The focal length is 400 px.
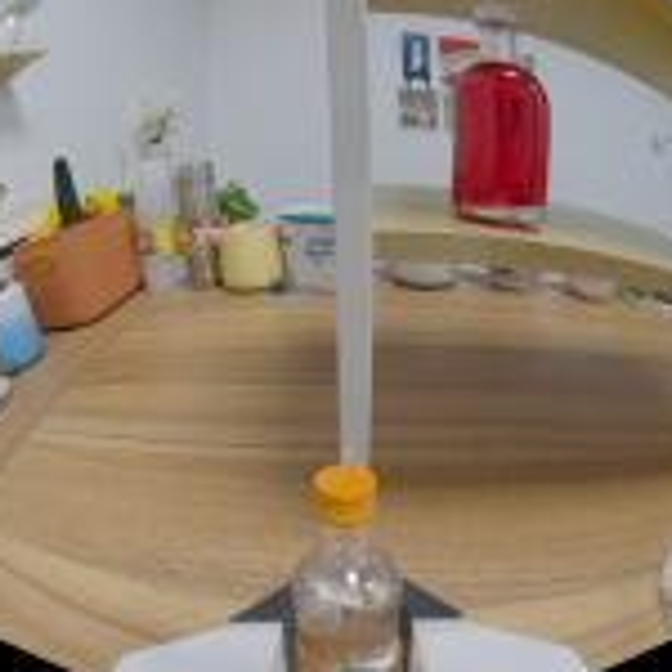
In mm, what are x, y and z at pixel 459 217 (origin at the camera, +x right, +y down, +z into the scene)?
(46, -47, 140)

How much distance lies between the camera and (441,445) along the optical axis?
256 mm

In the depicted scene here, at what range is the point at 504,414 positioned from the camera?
0.284 m

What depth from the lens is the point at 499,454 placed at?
0.244 metres

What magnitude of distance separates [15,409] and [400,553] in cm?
40.6

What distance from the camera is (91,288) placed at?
18.88 inches

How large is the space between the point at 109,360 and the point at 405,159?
1.733 meters

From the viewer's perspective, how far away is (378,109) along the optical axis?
1654 mm

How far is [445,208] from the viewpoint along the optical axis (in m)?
0.180

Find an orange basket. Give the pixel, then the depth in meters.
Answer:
(78,262), 0.447 meters

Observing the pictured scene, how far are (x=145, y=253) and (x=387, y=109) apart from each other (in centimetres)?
155.1

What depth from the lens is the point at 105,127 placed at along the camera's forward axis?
93.0cm

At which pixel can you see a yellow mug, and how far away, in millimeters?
(248, 257), 530 millimeters

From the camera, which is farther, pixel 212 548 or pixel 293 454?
pixel 293 454

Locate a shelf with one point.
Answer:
[575, 235]

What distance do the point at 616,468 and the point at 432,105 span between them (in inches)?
73.80

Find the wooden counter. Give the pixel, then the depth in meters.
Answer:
(172, 454), 0.254 meters

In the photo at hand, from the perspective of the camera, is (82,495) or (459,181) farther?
(82,495)

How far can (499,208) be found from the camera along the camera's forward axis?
127mm

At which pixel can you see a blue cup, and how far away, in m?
(15, 329), 0.371 m

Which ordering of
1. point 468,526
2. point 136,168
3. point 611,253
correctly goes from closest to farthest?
1. point 611,253
2. point 468,526
3. point 136,168

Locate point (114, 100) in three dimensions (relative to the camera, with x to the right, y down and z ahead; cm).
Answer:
(-70.7, -81.1, 93.5)

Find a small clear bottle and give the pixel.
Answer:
(347, 607)
